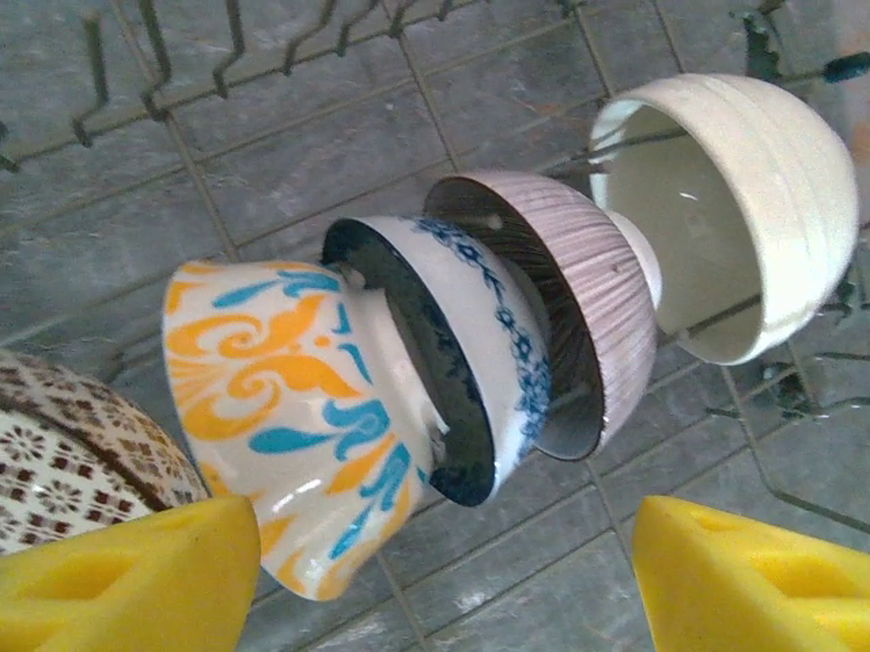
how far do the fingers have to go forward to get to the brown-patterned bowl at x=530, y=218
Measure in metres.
About 0.083 metres
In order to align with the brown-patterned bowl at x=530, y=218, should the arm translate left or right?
Right
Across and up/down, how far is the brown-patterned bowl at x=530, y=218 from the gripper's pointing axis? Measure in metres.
Right by 0.026 metres; up by 0.032 metres
